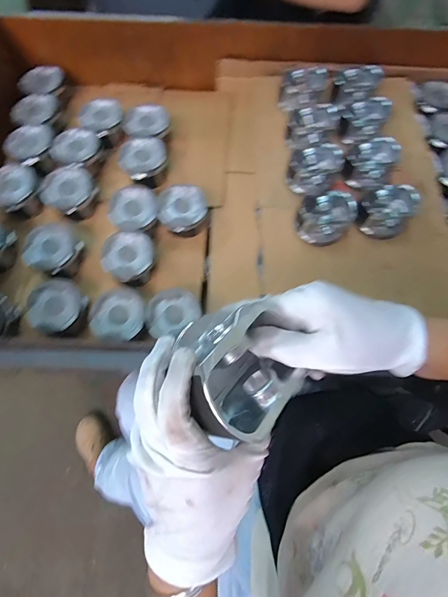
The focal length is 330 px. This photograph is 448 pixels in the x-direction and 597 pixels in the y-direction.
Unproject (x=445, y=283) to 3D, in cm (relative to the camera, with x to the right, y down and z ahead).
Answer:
(39.6, -2.7, 58.9)

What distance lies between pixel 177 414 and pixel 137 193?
20.52 inches

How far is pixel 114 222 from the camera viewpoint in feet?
2.02

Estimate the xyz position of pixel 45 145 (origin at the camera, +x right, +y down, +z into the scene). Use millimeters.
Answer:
(-373, -320, 680)

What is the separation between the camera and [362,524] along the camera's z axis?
250 millimetres

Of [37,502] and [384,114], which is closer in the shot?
[384,114]

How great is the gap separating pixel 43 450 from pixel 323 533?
3.372ft

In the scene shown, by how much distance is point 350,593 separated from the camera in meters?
0.23

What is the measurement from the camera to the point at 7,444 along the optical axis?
3.436ft

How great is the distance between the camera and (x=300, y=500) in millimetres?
365

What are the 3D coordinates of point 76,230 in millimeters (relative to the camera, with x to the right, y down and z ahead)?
(-294, -137, 654)

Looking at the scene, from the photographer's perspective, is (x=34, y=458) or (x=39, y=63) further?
(x=34, y=458)

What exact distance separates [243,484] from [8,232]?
2.162 feet

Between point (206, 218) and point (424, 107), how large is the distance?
0.57 metres

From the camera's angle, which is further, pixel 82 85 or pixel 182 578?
pixel 82 85

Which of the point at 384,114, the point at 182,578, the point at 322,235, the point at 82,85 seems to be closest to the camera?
the point at 182,578

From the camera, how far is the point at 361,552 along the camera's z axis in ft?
0.78

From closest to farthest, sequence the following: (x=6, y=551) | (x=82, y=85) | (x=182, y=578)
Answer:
(x=182, y=578) → (x=82, y=85) → (x=6, y=551)

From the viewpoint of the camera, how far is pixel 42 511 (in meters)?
0.98

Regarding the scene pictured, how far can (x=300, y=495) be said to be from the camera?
370 millimetres

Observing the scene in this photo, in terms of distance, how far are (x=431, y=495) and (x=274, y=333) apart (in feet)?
0.48

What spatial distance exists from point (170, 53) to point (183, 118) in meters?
0.13

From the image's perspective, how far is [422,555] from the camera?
206 mm
